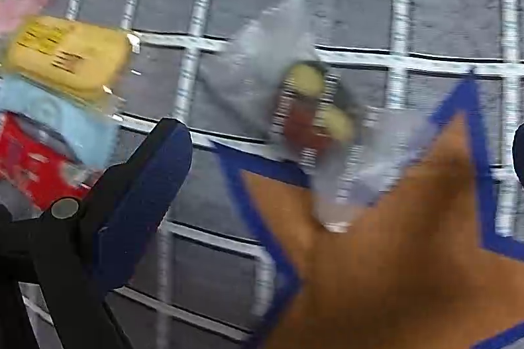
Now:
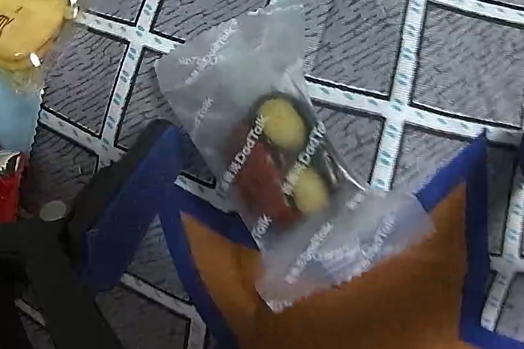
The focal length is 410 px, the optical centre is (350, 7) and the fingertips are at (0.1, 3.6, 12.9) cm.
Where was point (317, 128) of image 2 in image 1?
[330, 75]
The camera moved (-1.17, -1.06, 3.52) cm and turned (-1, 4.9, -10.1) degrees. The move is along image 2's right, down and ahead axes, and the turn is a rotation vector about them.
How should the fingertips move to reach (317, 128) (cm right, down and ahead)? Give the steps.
Match in image 1: (330, 75)
Lens distortion: small
Corrected for the turn = (330, 75) rotated by (1, -4.9, 10.1) degrees = (284, 61)
Disparity in y = 61 - 128 = -67 px
Pixels from centre = 61 - 7 = 54 px
Depth = (focal length * move down - pixels from centre * move ahead) / disparity = (410 * (-1.06) - 54 * 3.52) / (-67) = (-434.6 - 190.08) / (-67) = -624.68 / (-67) = 9.3 cm
Right of the camera ~ -0.8 cm
Down from the camera ~ 2.9 cm
From the fingertips = (right, down, depth) - fingertips = (-0.8, 2.9, 9.3) - (0.1, 3.6, 12.9) = (-0.9, -0.7, -3.6) cm
Is that point where the fingertips would close? maybe
